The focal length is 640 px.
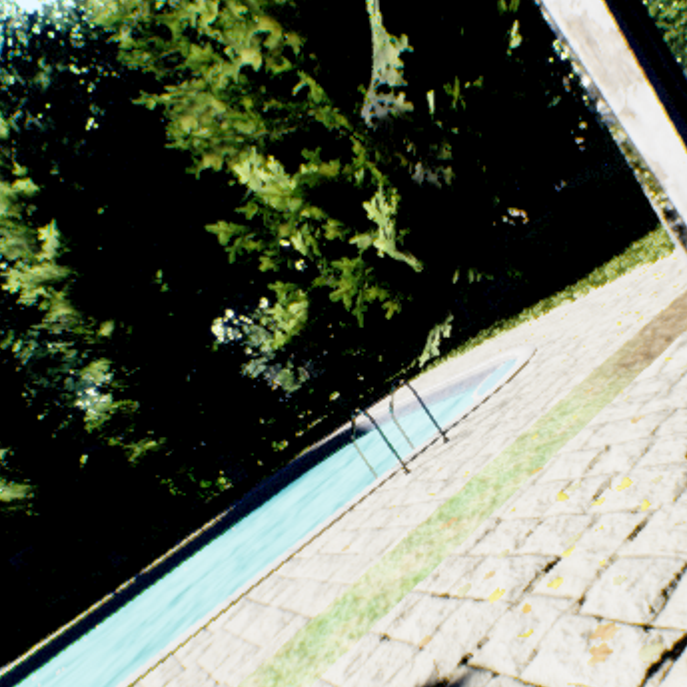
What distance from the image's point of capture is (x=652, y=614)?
2.19 metres

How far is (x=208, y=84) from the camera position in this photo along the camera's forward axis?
22236 mm

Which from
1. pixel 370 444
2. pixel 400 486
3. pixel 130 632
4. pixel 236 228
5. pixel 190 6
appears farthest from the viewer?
pixel 236 228

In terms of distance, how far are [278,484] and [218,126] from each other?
41.9ft

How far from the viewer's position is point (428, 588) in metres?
3.79

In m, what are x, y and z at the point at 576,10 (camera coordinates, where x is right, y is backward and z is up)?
(0.62, -1.73, 0.86)

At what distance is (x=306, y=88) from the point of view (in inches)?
784

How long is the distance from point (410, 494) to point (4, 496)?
20676 millimetres

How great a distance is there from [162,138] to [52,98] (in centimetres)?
502

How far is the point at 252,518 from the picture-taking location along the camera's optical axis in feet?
55.4

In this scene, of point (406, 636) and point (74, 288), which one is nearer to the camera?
point (406, 636)

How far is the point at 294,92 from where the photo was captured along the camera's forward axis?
20637 mm

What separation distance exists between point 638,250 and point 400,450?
7617 millimetres

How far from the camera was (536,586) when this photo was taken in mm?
2952

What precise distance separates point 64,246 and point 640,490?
2371 centimetres

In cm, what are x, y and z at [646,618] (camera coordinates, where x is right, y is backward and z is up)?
(115, -219, -104)

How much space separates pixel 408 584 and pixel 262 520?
13495 mm

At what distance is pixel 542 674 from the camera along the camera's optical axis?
2.28 metres

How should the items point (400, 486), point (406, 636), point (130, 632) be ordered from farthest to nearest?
point (130, 632), point (400, 486), point (406, 636)

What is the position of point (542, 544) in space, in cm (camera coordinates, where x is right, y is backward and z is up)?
(111, -334, -112)

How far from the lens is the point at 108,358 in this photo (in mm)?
24081

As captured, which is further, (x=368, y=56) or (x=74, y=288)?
(x=74, y=288)
